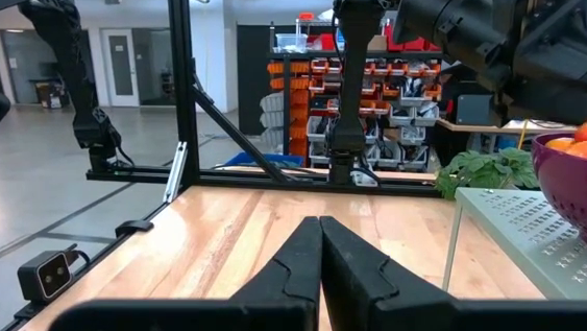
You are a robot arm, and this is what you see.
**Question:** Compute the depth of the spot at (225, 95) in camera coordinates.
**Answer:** ~4.856 m

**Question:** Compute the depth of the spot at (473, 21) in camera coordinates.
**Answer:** ~0.297 m

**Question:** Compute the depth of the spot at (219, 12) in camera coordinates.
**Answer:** ~4.657 m

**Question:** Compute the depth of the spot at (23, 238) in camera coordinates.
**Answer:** ~2.082 m

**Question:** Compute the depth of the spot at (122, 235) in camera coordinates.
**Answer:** ~0.565 m

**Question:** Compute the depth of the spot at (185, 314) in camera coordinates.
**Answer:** ~0.034 m

